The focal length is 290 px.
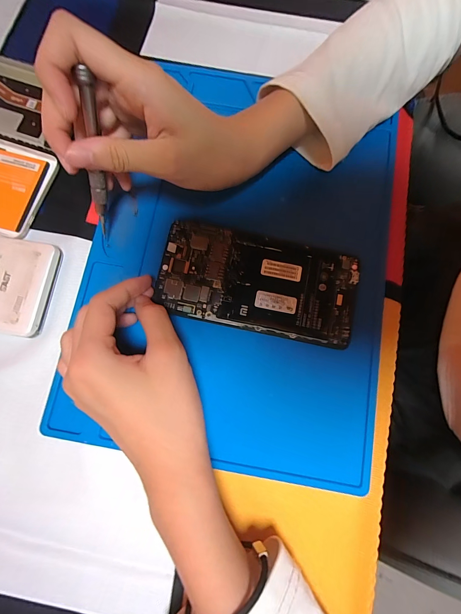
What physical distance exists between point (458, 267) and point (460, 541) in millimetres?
317

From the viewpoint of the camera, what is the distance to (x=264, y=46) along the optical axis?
27.7 centimetres

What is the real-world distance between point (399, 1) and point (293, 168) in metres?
0.134

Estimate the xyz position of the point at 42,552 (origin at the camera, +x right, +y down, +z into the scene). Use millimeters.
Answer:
(-124, 161, 188)

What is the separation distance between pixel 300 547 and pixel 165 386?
144mm

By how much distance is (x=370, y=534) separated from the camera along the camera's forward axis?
0.197 m

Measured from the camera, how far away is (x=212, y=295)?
8.36 inches

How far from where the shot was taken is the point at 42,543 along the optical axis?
7.43 inches

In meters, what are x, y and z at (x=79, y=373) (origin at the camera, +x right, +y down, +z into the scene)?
(-0.079, 0.034, 0.149)

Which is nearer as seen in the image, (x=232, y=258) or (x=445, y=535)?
(x=232, y=258)

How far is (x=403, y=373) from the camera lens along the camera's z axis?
34.6cm

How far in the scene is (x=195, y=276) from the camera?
214 mm

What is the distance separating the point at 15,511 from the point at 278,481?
178mm

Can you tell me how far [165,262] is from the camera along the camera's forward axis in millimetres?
216

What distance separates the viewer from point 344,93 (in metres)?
0.212

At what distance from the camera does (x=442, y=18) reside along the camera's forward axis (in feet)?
0.705

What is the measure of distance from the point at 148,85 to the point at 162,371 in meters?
0.152

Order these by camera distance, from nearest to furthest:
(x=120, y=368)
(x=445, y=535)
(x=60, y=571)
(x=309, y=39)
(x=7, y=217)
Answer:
1. (x=120, y=368)
2. (x=60, y=571)
3. (x=7, y=217)
4. (x=309, y=39)
5. (x=445, y=535)

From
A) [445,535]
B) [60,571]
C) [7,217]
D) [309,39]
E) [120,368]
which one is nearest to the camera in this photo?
[120,368]

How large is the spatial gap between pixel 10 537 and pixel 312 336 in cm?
24.5

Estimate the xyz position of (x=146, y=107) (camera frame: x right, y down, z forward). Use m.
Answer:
(-0.045, -0.107, 0.153)

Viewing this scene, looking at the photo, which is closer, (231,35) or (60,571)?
(60,571)

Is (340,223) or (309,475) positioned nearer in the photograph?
(309,475)
